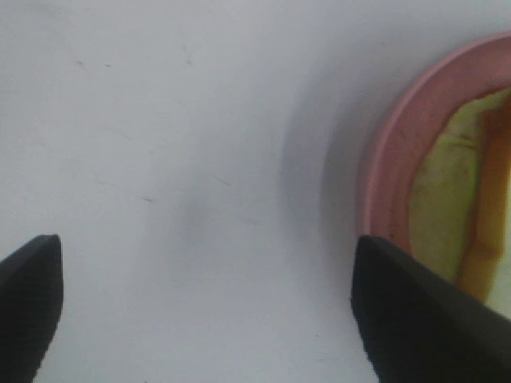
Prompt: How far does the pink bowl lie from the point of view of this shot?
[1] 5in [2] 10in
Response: [2] 10in

